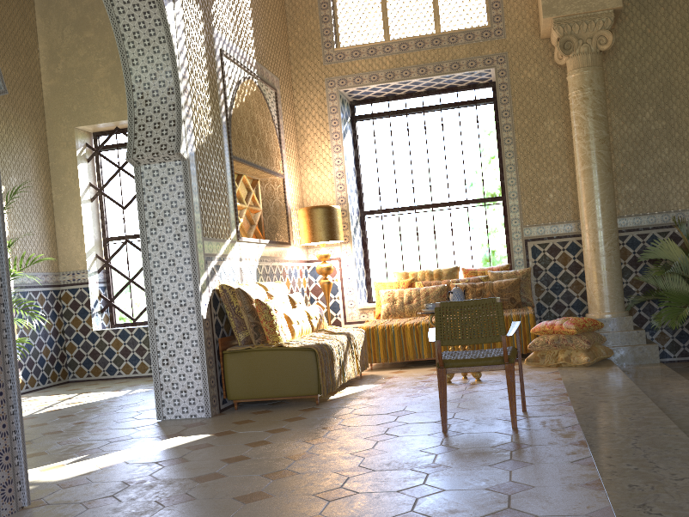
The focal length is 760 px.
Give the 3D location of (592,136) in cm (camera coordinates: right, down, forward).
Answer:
(394, -194, 1204)

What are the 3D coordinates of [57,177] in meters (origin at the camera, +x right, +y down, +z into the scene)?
(-5.62, -1.59, 15.20)

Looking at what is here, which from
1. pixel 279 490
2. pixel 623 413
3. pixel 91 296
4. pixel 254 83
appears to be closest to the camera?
pixel 279 490

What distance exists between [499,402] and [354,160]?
295 inches

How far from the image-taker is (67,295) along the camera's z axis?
15129 mm

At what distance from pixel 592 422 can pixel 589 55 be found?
7.29 m

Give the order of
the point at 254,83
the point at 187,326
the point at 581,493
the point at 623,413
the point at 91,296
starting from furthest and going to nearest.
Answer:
the point at 91,296
the point at 254,83
the point at 187,326
the point at 623,413
the point at 581,493

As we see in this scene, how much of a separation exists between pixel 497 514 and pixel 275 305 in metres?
5.67

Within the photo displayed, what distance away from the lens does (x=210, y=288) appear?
9.50 meters

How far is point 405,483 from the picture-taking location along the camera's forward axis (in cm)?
533

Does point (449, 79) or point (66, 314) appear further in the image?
point (66, 314)

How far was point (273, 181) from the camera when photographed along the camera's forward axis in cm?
1282

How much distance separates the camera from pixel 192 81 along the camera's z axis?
9642mm

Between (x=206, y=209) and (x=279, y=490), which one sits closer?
(x=279, y=490)

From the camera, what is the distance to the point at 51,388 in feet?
46.9

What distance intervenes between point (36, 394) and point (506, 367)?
9.55 meters

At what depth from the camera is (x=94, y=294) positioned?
15.2 metres

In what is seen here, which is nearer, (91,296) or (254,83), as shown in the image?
(254,83)

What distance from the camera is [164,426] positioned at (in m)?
8.80

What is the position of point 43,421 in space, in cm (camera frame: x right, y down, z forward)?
(-399, 216, 1015)

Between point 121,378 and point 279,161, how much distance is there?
5477mm

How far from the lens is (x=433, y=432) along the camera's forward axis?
23.0 feet

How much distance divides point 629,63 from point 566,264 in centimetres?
352
